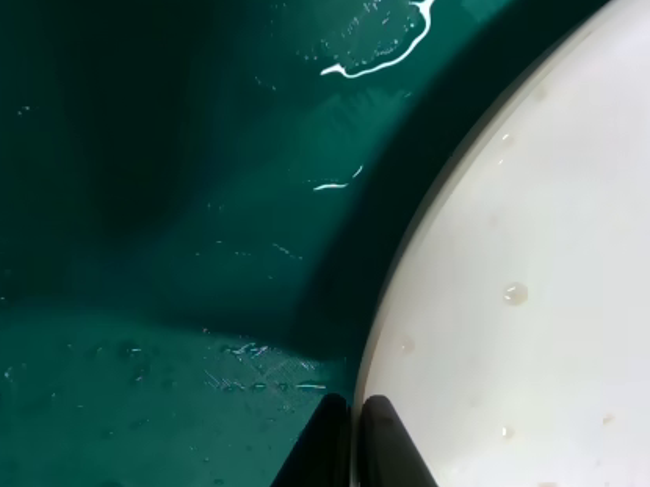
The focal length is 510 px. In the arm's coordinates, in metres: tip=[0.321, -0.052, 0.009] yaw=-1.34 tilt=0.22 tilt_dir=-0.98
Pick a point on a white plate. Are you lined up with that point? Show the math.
White plate: pixel (635, 238)
Going straight down, the gripper lands at: (335, 369)
Error right in the image ≈ 0.063 m
Error up in the image ≈ 0.028 m
Image right, in the arm's axes = (cos(yaw), sin(yaw)) = (cos(-1.34), sin(-1.34)) = (0.229, -0.973)
Image up, in the arm's axes = (-sin(yaw), cos(yaw)) = (0.973, 0.229)
Move = error right × image right + error up × image up = 0.063 × (0.229, -0.973) + 0.028 × (0.973, 0.229) = (0.042, -0.055) m
New position = tip + move = (0.321, -0.052) + (0.042, -0.055) = (0.363, -0.107) m
Distance to move = √(0.042² + (-0.055)²) = 0.069 m
Lined up (within 0.02 m)? 0.069 ≥ 0.02, so no
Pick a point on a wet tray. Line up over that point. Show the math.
Wet tray: pixel (86, 191)
Going straight down, the gripper lands at: (335, 369)
Error right in the image ≈ -0.043 m
Error up in the image ≈ 0.042 m
Image right, in the arm's axes = (cos(yaw), sin(yaw)) = (cos(-1.34), sin(-1.34)) = (0.229, -0.973)
Image up, in the arm's axes = (-sin(yaw), cos(yaw)) = (0.973, 0.229)
Move = error right × image right + error up × image up = -0.043 × (0.229, -0.973) + 0.042 × (0.973, 0.229) = (0.031, 0.051) m
New position = tip + move = (0.321, -0.052) + (0.031, 0.051) = (0.352, -0.001) m
Distance to move = √(0.031² + 0.051²) = 0.060 m
Already lined up (within 0.02 m)? 0.060 ≥ 0.02, so no
